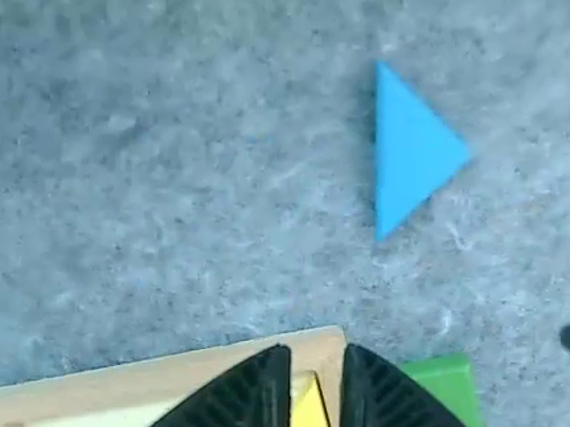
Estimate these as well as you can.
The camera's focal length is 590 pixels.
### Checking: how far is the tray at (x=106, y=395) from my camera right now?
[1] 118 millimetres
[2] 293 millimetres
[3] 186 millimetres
3

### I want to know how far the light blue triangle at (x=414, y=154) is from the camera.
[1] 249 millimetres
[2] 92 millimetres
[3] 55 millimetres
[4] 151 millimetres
4

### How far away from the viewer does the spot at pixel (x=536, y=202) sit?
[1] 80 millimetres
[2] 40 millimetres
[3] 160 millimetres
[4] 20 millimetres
3

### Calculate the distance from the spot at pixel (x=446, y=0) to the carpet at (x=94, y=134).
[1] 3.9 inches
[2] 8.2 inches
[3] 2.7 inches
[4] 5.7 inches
1

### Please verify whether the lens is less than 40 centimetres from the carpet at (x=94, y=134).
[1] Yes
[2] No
1

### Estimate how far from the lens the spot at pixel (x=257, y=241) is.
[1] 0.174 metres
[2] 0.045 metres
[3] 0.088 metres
1

